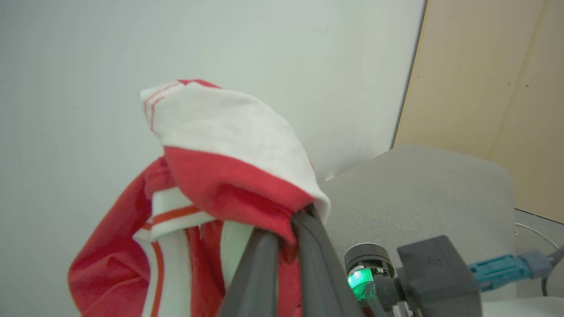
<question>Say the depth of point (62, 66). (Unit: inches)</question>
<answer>15.1</answer>
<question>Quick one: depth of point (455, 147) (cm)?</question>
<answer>126.1</answer>
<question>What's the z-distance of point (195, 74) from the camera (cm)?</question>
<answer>56.0</answer>
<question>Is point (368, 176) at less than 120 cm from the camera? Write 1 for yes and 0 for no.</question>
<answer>1</answer>
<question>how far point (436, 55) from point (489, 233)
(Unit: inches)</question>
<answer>45.4</answer>
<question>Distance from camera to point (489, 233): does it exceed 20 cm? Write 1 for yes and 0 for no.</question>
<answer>1</answer>
